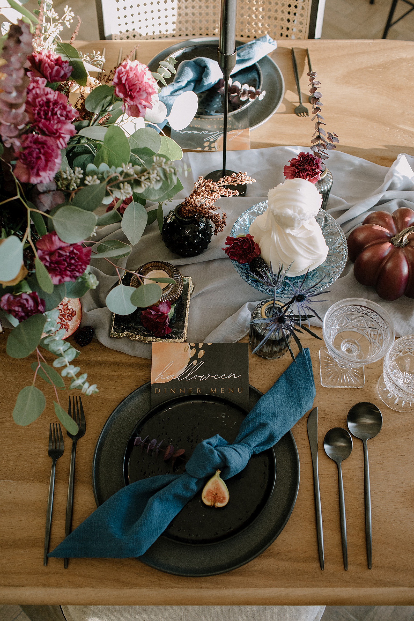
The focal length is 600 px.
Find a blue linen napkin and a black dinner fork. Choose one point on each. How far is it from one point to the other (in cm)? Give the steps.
Blue linen napkin: pixel (175, 490), depth ≈ 71.3 cm
Black dinner fork: pixel (73, 454), depth ≈ 76.6 cm
Difference in the image plane ≈ 13.5 cm
Depth difference = 76.6 − 71.3 = 5.3 cm
Straight-line distance = √(difference in the image plane² + depth difference²) = √(13.5² + 5.3²) = 14.5 cm
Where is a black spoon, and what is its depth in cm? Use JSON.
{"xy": [365, 431], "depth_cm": 78.2}
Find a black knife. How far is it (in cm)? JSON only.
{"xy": [316, 478], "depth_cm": 74.4}
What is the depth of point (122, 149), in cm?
67.7
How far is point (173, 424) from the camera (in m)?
0.791
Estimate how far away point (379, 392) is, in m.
0.818
